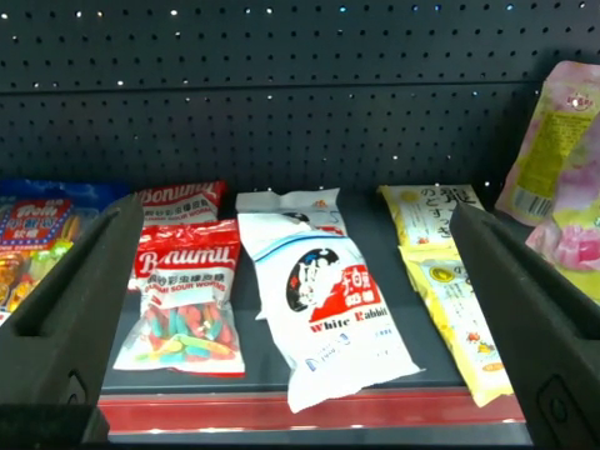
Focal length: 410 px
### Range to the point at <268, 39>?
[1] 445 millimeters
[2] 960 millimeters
1

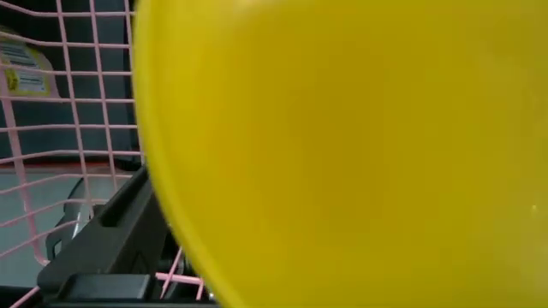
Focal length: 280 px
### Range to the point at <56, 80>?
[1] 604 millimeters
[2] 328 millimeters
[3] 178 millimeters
2

